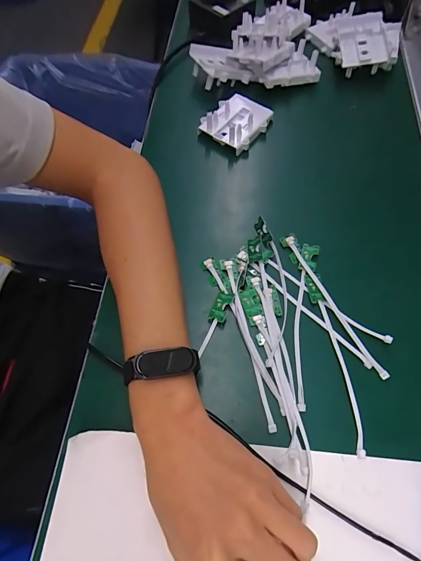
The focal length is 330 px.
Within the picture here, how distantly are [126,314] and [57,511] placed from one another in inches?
6.20

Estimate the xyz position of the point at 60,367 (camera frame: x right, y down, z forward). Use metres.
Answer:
(-0.189, 0.112, 0.426)

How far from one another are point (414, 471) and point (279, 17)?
581 mm

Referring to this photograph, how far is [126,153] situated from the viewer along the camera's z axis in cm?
32.7

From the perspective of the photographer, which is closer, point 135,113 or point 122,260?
point 122,260

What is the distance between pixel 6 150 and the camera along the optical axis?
255 millimetres

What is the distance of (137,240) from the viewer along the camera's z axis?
28.5 cm

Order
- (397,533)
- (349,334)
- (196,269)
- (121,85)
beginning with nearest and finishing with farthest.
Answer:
(397,533) < (349,334) < (196,269) < (121,85)

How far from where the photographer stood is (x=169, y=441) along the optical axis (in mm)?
229

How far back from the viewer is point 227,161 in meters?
0.415

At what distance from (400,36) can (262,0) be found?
0.701 ft

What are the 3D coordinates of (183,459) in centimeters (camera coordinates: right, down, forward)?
(-1.8, 12.1, 21.8)

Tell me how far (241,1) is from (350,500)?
2.045ft

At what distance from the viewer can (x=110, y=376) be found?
302mm

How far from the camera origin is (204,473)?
208 millimetres

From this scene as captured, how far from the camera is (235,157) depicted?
0.408m

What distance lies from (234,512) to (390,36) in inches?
22.27

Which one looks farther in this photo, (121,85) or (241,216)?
(121,85)

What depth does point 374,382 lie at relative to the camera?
11.05 inches

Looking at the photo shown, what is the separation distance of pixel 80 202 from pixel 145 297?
38.7 centimetres

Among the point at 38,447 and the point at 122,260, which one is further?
the point at 38,447

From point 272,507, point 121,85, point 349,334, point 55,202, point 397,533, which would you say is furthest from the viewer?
point 121,85

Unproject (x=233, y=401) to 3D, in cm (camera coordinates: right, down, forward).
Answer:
(2.0, 10.5, 28.0)
